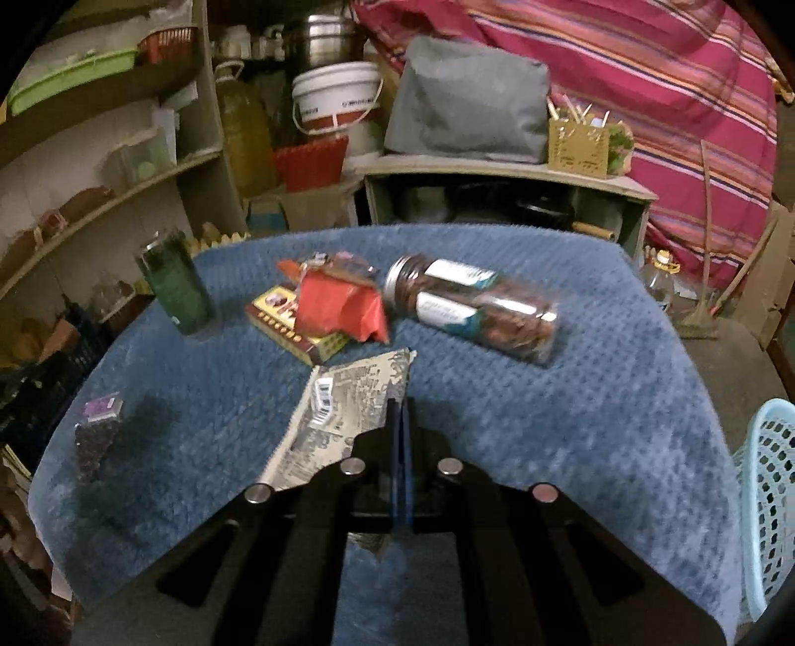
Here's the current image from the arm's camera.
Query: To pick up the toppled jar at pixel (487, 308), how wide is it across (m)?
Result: 0.057 metres
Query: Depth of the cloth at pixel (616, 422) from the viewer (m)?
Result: 0.166 metres
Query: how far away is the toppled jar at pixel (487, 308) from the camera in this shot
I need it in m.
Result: 0.221 metres
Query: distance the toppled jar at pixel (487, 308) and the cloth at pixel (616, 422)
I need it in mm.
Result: 130 millimetres
